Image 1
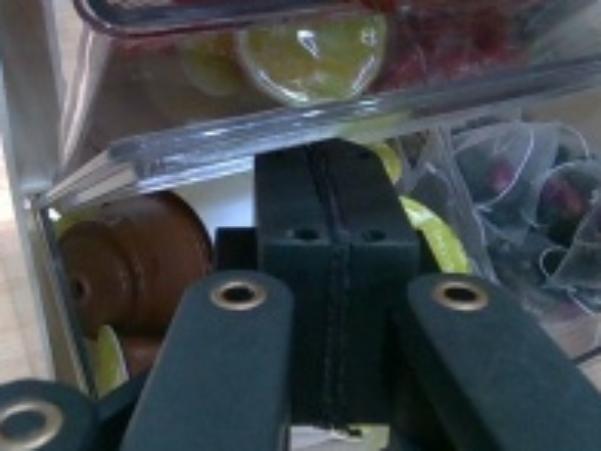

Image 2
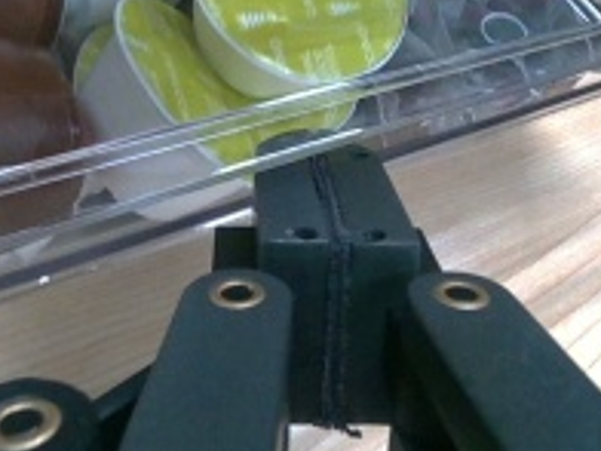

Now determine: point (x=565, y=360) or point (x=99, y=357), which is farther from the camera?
Point (x=99, y=357).
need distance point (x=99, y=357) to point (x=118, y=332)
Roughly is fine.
Approx. 9 mm.
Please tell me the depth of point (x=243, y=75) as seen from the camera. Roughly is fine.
Approx. 143 mm.
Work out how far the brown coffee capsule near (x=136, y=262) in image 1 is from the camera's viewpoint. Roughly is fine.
Approx. 191 mm.
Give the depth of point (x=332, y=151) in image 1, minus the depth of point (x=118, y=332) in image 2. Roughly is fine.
-62 mm.
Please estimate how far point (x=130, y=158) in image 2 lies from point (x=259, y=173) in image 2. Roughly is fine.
Approx. 29 mm.
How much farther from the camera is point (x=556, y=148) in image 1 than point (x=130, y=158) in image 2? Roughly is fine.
160 mm.
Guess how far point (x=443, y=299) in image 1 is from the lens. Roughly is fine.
Approx. 79 mm.
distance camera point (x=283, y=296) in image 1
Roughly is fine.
Approx. 78 mm.
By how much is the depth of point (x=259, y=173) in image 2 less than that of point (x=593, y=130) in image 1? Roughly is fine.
183 mm.
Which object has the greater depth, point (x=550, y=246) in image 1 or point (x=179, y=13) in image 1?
Point (x=550, y=246) in image 1.
